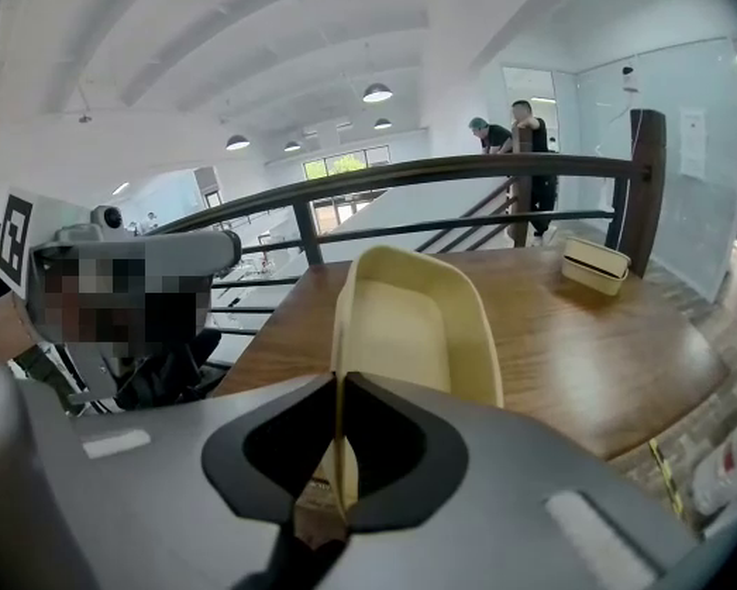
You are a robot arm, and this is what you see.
nearer of the spot at pixel (422, 204) and the spot at pixel (281, 371) = The spot at pixel (281, 371).
distance camera to the spot at pixel (289, 117) = 3.88 m.
camera-nearest of the spot at pixel (495, 193) and the spot at pixel (174, 283) = The spot at pixel (174, 283).
measured distance the spot at pixel (422, 204) to the spot at pixel (495, 193) = 0.74 m.
viewer distance to the spot at pixel (283, 169) = 5.20 m.
the spot at pixel (248, 92) depth value = 2.62 m.
